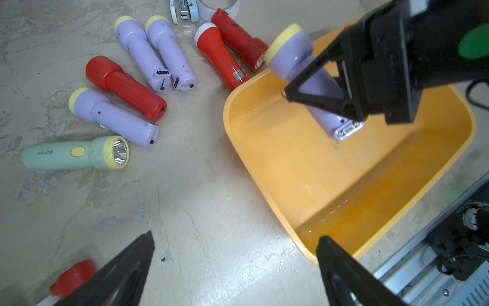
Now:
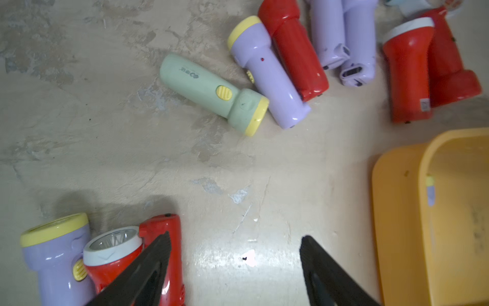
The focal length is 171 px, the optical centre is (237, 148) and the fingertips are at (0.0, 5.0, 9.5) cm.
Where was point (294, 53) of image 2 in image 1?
[127, 94]
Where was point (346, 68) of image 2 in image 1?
[174, 82]
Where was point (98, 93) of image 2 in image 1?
out of view
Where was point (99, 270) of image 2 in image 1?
out of view
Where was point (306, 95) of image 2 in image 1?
[149, 116]
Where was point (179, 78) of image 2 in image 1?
[39, 160]
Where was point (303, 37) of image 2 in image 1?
[124, 80]
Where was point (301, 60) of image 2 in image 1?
[135, 95]
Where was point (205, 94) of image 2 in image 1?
[65, 160]
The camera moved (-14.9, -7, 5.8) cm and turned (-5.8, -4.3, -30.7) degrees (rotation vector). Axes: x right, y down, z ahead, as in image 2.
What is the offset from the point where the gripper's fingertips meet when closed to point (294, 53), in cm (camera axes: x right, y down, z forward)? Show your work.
Match in image 1: (127, 94)
Lens distortion: small
With the camera's turn undone = (127, 94) rotated by (5.8, 4.3, 30.7) degrees = (186, 31)
Parallax in x = 186 - 294 = -108 px
Pixels from centre = 186 - 237 = -51 px
Depth = (focal length * move right - pixels from centre * move ahead) / parallax = (171 * (-14.9) - (-51) * 5.8) / (-108) = (-2547.9 - (-295.8)) / (-108) = -2252.1 / (-108) = 20.9 cm
Right of the camera ~ 6.9 cm
Down from the camera ~ -10.9 cm
Offset = (right, down, depth) - fingertips = (6.9, -10.9, 20.9) - (0.0, 5.0, 9.5) = (6.9, -15.9, 11.4) cm
Is that point where the fingertips would close? no
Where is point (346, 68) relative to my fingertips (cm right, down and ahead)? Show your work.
Match in image 1: (174, 82)
Lens distortion: small
With the camera's turn undone = (174, 82) rotated by (5.8, 4.3, 30.7) degrees = (233, 42)
Parallax in x = 233 - 346 = -113 px
Pixels from centre = 233 - 237 = -4 px
Depth = (focal length * move right - pixels from centre * move ahead) / parallax = (171 * (-14.9) - (-4) * 5.8) / (-113) = (-2547.9 - (-23.2)) / (-113) = -2524.7 / (-113) = 22.3 cm
Right of the camera ~ 14.2 cm
Down from the camera ~ -9.8 cm
Offset = (right, down, depth) - fingertips = (14.2, -9.8, 22.3) - (0.0, 5.0, 9.5) = (14.2, -14.8, 12.8) cm
Is that point where the fingertips would close? no
